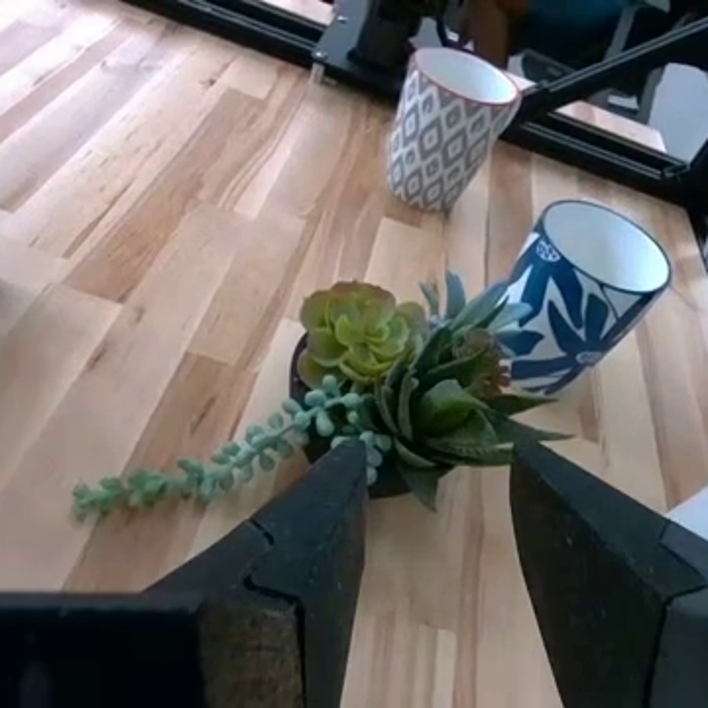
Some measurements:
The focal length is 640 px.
### Quick question: if the gripper goes left, does it move away from the blue-flowered mug at (589, 278)? Reply YES or NO.
YES.

### To bring the blue-flowered mug at (589, 278) over to the grey-patterned mug at (461, 97), does the robot need to move it down or up in the image?
Up.

### Horizontally in the frame, is the grey-patterned mug at (461, 97) to the right or left of the hand?
Right.

### Which side of the gripper jaws is the plant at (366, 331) on in the image, right or left?
Left.

